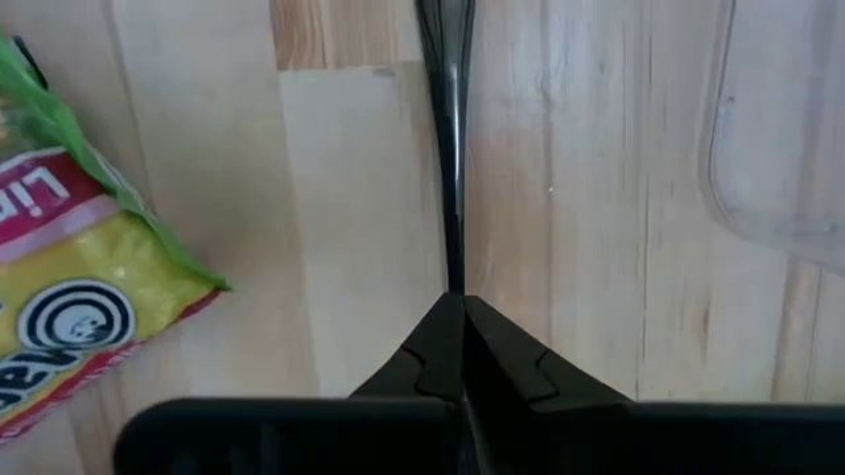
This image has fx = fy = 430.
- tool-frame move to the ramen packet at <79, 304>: Left 10 cm, up 0 cm, forward 0 cm.
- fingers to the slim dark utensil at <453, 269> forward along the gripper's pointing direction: 3 cm.
